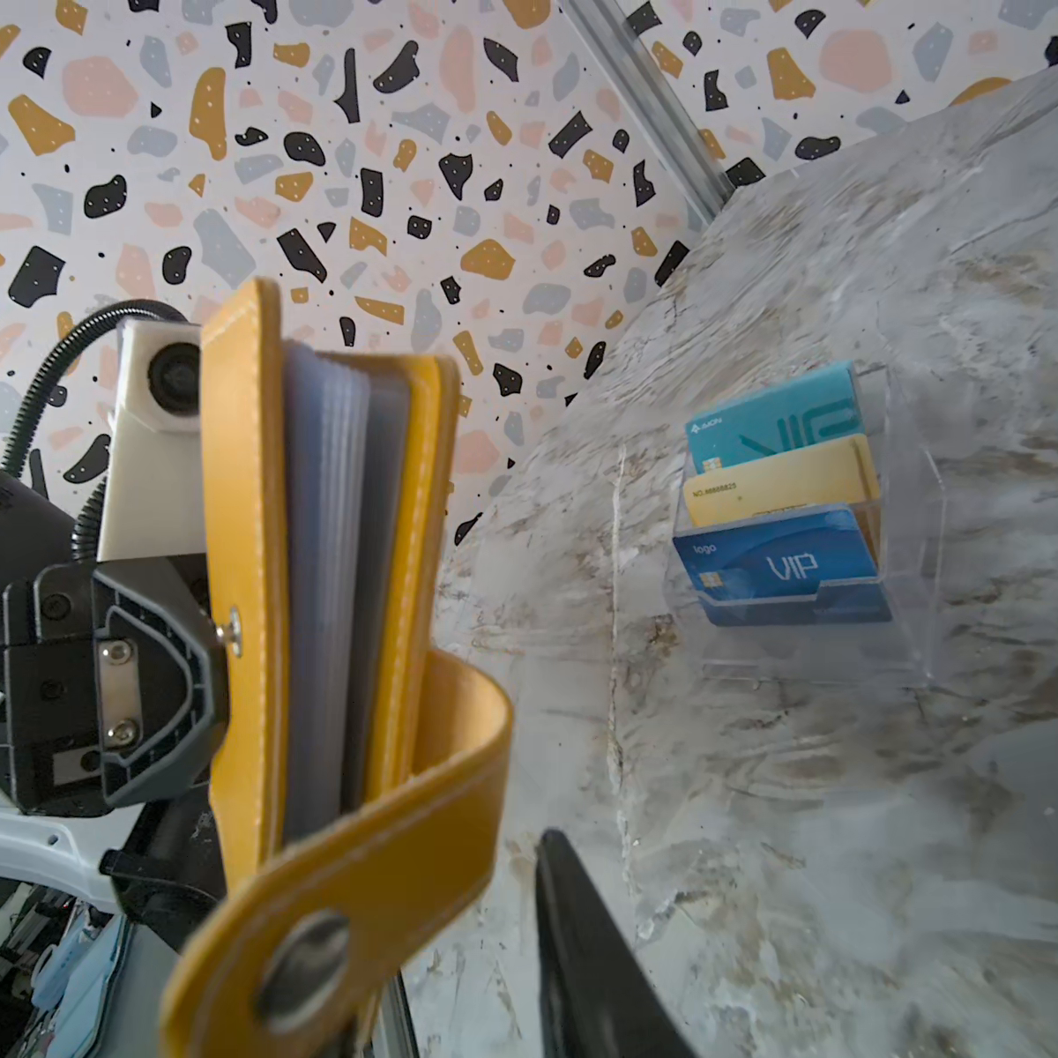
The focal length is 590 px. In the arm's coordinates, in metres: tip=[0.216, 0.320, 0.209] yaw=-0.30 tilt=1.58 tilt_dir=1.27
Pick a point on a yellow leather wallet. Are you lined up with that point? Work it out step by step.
Yellow leather wallet: at (332, 548)
Where the gripper would land if lowered vertically: (443, 861)
Offset right in the image ≈ 0.022 m (as if seen from straight overhead; perspective puts the point's pixel left of the landing spot)
Offset up in the image ≈ 0.010 m
Image right, in the arm's axes = (cos(yaw), sin(yaw)) = (cos(-0.30), sin(-0.30)) = (0.955, -0.296)
Image up, in the arm's axes = (-sin(yaw), cos(yaw)) = (0.296, 0.955)
Move = offset right * image right + offset up * image up = 0.022 * (0.955, -0.296) + 0.010 * (0.296, 0.955) = (0.024, 0.003) m
Target = tip + move = (0.216, 0.320) + (0.024, 0.003) = (0.240, 0.323) m
Distance to move = sqrt(0.024^2 + 0.003^2) = 0.024 m
Lined up (within 0.02 m)? 0.024 >= 0.02, so no
